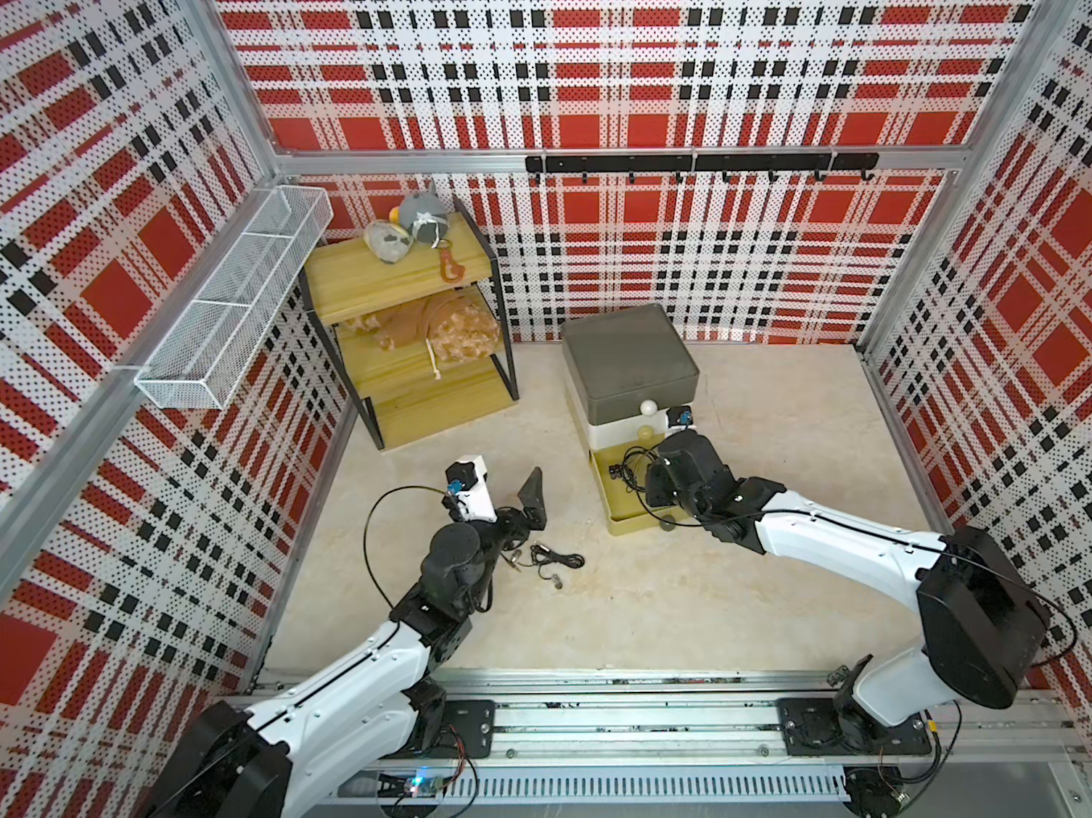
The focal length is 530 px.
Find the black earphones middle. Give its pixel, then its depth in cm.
(540, 555), 91.0 cm
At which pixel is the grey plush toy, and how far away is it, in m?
(424, 213), 0.873 m
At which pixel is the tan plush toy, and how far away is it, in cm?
(459, 325), 90.0 cm
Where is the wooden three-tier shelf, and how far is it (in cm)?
(418, 341), 96.0 cm
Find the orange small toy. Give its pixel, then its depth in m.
(452, 271), 0.872 m
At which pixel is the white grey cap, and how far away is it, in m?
(390, 240), 0.849 m
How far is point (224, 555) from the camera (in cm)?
80.6
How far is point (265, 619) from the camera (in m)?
0.897
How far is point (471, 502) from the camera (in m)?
0.691
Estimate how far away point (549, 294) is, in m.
1.190
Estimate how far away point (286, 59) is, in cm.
80.7
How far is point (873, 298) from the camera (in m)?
1.186
